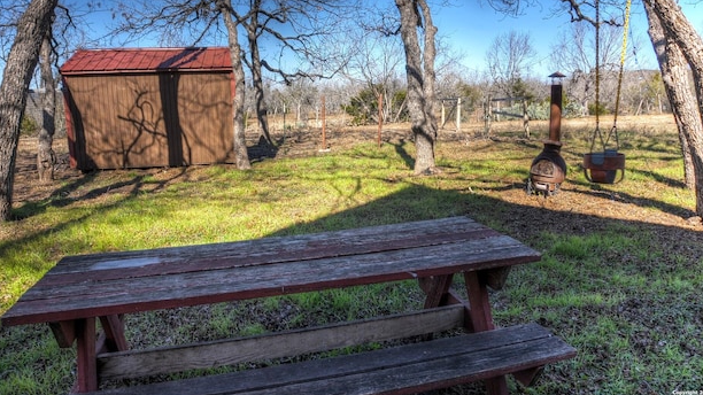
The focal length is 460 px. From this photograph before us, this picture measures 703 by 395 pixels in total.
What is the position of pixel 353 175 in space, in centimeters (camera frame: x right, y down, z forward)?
(3, -47, 959)

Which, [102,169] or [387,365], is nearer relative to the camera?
[387,365]

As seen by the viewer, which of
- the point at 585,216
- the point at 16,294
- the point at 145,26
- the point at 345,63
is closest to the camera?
the point at 16,294

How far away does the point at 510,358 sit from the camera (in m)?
2.02

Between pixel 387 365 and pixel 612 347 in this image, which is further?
pixel 612 347

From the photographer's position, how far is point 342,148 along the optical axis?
14117 mm

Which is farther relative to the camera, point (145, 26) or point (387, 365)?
point (145, 26)

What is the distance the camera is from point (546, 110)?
29449 mm

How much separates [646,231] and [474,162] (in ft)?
18.4

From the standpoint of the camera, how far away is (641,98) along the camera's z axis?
34.8 meters

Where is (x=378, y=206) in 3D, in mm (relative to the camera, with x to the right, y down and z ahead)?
(404, 129, 6928)

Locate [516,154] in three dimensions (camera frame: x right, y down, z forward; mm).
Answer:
(4299, -1124, 12105)

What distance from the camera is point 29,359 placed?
117 inches

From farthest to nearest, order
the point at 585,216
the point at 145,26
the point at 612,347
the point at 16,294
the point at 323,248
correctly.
the point at 145,26
the point at 585,216
the point at 16,294
the point at 612,347
the point at 323,248

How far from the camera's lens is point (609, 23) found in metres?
10.4

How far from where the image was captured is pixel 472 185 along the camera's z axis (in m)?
8.17

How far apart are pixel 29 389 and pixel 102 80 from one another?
10.5 m

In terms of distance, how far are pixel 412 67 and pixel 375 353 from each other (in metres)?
8.37

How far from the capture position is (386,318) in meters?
2.52

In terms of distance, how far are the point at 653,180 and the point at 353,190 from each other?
5343 millimetres

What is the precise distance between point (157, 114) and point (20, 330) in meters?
9.12

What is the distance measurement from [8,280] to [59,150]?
44.8 ft

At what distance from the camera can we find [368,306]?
365 cm
